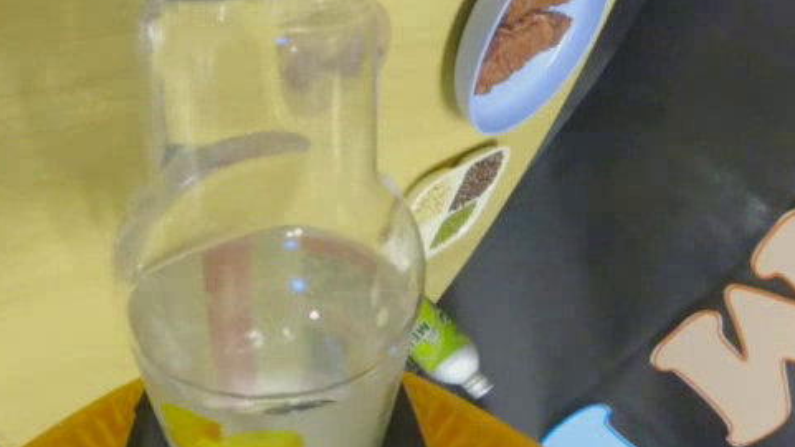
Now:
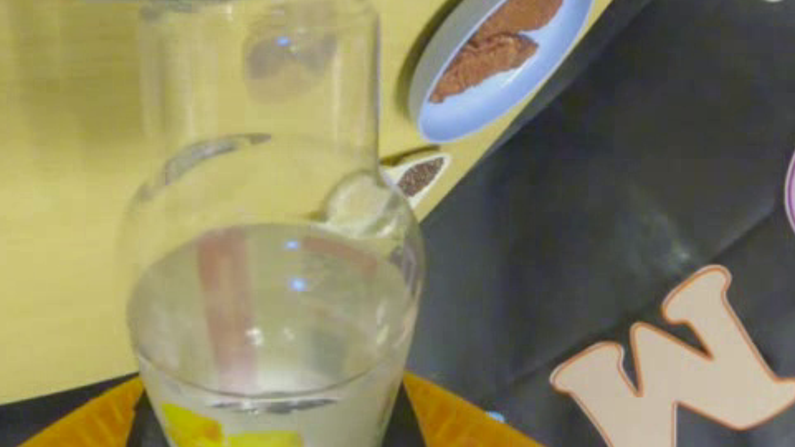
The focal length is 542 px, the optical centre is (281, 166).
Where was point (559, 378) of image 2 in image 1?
[660, 357]
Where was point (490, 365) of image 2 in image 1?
[587, 355]
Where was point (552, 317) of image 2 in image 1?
[644, 295]
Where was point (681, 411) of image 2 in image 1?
[790, 367]
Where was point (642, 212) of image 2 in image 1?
[711, 172]
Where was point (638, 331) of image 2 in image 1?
[733, 294]
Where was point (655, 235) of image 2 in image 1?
[729, 193]
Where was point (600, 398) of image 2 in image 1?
[705, 369]
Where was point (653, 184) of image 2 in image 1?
[716, 142]
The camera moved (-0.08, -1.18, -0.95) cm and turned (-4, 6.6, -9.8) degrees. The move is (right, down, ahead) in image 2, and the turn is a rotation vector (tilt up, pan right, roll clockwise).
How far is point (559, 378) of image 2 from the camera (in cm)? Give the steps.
Same point in image 1: (660, 357)
Lens distortion: too large to triangulate
Depth by eye ~ 68.4 cm
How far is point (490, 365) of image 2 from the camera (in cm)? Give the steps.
Same point in image 1: (587, 355)
Lens distortion: too large to triangulate
Depth by eye ~ 77.4 cm
